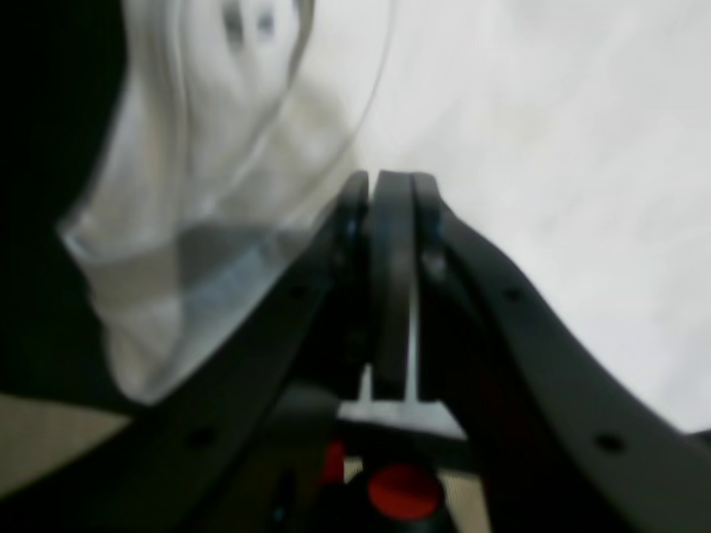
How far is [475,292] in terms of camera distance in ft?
0.265

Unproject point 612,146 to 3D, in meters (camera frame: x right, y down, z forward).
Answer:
(0.076, -0.035, 0.147)

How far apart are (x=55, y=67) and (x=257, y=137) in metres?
0.060

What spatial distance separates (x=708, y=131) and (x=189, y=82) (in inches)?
5.79

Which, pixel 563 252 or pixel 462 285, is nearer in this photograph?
pixel 462 285

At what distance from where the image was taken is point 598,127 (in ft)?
0.480

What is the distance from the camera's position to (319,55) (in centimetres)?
13.4

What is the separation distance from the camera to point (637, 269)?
154 millimetres

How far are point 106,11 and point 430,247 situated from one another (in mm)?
114

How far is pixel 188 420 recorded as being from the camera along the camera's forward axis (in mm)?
63

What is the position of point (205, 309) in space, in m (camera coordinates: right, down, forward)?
(-0.041, 0.012, 0.151)

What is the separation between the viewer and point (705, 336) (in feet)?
0.533

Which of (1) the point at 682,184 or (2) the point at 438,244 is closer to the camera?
(2) the point at 438,244

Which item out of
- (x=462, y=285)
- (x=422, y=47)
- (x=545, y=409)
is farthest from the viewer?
(x=422, y=47)

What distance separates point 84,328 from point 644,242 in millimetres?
171

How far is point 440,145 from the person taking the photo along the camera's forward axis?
142 mm

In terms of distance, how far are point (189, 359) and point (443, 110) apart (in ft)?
0.326

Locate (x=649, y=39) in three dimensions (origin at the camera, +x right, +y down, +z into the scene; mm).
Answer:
(83, -64, 140)

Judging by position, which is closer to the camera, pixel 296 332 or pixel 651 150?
pixel 296 332

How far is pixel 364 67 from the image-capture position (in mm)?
136

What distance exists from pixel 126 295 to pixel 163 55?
0.068m

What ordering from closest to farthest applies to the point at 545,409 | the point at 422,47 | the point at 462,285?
the point at 545,409
the point at 462,285
the point at 422,47

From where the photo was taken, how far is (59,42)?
146mm
